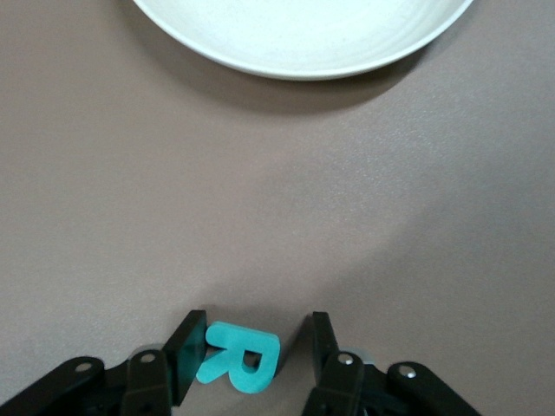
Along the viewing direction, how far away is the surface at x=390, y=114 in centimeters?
Roughly 17.7cm.
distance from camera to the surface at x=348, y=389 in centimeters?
Roughly 9.4cm.
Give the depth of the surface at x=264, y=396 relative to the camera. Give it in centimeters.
Roughly 15.4cm.
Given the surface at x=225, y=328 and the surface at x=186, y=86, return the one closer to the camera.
The surface at x=225, y=328.
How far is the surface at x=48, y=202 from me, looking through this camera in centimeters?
Roughly 16.6cm.
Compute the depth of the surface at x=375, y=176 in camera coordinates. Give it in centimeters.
Roughly 17.1cm.
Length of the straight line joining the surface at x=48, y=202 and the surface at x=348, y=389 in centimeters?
Roughly 16.1cm.
